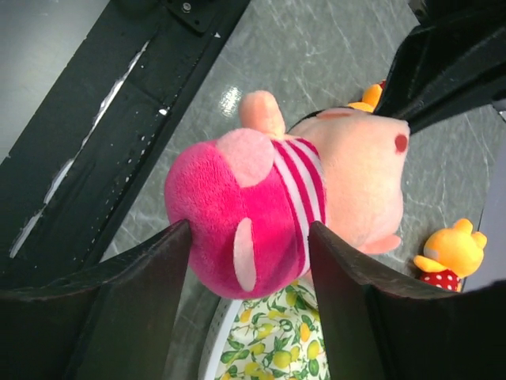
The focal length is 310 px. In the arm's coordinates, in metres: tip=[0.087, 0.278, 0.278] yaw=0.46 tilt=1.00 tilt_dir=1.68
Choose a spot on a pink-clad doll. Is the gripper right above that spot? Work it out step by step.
Pink-clad doll: pixel (251, 188)
Going straight down, the gripper lands at: (247, 226)
Offset right in the image ≈ -0.005 m
Offset up in the image ≈ 0.018 m
Image right, in the arm's axes = (cos(yaw), sin(yaw)) = (cos(0.46), sin(0.46)) = (0.896, 0.444)
Image up, in the arm's axes = (-sin(yaw), cos(yaw)) = (-0.444, 0.896)
Move = offset right × image right + offset up × image up = -0.005 × (0.896, 0.444) + 0.018 × (-0.444, 0.896) = (-0.012, 0.014) m
New position = tip + move = (0.087, 0.278) + (-0.012, 0.014) = (0.075, 0.292) m
Length of the move = √((-0.012)² + 0.014²) = 0.018 m
Lined up (within 0.02 m)? 0.018 < 0.02, so yes
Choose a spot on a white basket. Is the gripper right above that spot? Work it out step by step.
White basket: pixel (227, 309)
Going straight down, the gripper lands at: (247, 226)
Offset right in the image ≈ 0.065 m (measured parallel to the ground, though from here the point appears left of the landing spot)
Offset up in the image ≈ -0.109 m
Image right, in the arm's axes = (cos(yaw), sin(yaw)) = (cos(0.46), sin(0.46)) = (0.896, 0.444)
Image up, in the arm's axes = (-sin(yaw), cos(yaw)) = (-0.444, 0.896)
Move = offset right × image right + offset up × image up = 0.065 × (0.896, 0.444) + (-0.109) × (-0.444, 0.896) = (0.107, -0.069) m
New position = tip + move = (0.087, 0.278) + (0.107, -0.069) = (0.194, 0.209) m
Length of the move = √(0.107² + (-0.069)²) = 0.127 m
Lined up (within 0.02 m)? 0.127 ≥ 0.02, so no
